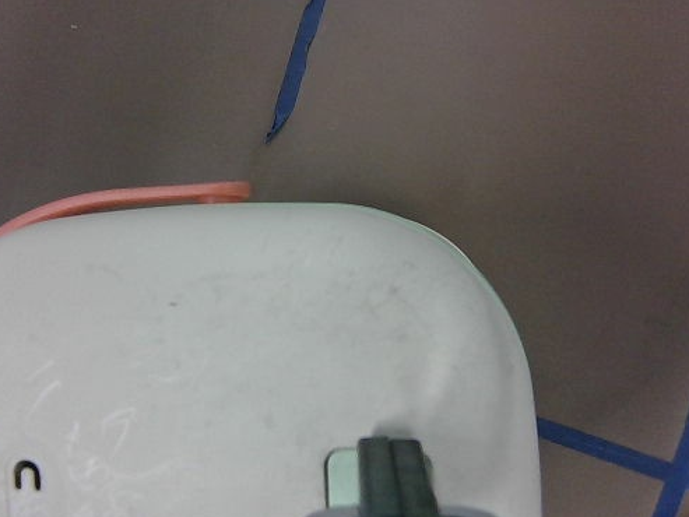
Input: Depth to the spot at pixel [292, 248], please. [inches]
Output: 6.6 in, roughly.
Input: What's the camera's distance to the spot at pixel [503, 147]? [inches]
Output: Roughly 12.9 in.
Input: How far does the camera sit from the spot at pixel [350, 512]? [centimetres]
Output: The camera is 15.6 cm from the spot at pixel [350, 512].
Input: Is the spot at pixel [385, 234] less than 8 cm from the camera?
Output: No.
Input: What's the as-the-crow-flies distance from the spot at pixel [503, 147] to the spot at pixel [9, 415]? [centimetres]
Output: Just about 25.0 cm.
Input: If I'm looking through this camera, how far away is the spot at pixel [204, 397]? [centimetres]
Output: I'd estimate 16.5 cm.
